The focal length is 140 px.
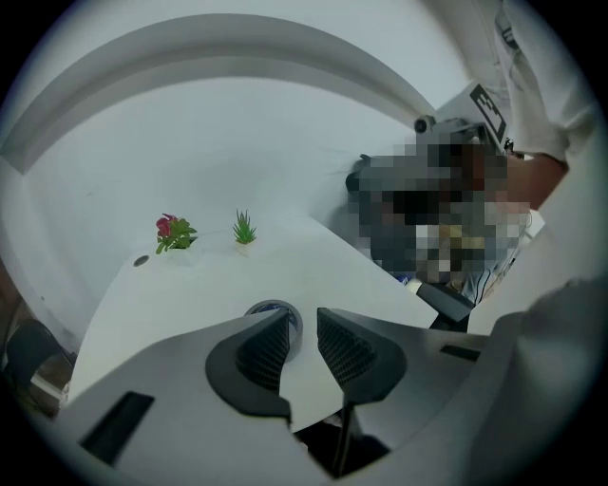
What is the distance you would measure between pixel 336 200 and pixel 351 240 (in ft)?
1.047

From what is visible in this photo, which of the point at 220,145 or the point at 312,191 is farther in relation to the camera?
the point at 312,191

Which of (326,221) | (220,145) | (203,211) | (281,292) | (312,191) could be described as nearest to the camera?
(281,292)

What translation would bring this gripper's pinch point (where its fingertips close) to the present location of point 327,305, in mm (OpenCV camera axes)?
(36, 70, 152)

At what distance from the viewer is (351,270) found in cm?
34.7

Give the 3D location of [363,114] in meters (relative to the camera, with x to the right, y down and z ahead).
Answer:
(0.282, -0.610, 0.522)

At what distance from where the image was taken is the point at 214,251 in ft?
1.339

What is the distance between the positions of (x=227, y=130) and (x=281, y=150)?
20.2 cm

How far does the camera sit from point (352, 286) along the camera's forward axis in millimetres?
301

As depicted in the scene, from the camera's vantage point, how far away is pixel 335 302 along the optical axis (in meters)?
0.267

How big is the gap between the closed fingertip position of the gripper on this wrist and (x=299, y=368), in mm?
141

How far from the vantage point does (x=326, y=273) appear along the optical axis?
1.106ft

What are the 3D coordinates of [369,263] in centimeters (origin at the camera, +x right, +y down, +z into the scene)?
(17.5, 5.9, 36.7)

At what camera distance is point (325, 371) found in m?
0.161

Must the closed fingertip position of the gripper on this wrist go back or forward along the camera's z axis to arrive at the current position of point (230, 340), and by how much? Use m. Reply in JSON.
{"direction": "back", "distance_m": 0.050}

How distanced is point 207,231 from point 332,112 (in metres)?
0.699

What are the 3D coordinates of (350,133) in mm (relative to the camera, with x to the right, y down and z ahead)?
(210, -499, 551)

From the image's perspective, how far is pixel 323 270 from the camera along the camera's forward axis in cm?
35.0

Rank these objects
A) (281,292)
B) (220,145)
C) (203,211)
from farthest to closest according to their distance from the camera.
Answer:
(203,211), (220,145), (281,292)

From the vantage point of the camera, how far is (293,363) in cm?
17.2

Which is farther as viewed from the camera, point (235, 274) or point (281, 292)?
point (235, 274)

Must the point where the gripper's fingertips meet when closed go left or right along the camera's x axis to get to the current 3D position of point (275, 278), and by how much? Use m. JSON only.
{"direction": "left", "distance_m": 0.074}

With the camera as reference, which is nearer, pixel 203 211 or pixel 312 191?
pixel 203 211

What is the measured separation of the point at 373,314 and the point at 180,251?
465 millimetres

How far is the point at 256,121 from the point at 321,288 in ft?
1.817

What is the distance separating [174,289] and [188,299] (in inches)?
2.41

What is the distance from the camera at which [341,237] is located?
0.855 meters
